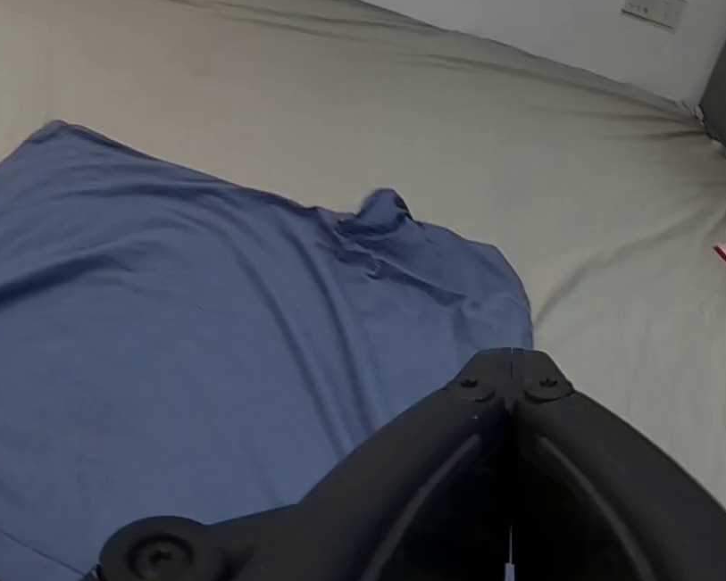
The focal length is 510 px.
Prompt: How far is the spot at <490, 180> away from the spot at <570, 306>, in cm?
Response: 25.9 cm

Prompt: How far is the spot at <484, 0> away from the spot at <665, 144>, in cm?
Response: 63.8 cm

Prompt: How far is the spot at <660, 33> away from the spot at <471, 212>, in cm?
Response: 99.1 cm

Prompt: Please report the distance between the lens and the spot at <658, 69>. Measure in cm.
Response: 117.4 cm

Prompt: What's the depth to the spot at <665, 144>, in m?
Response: 0.963 m

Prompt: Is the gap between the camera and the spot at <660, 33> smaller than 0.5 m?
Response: no

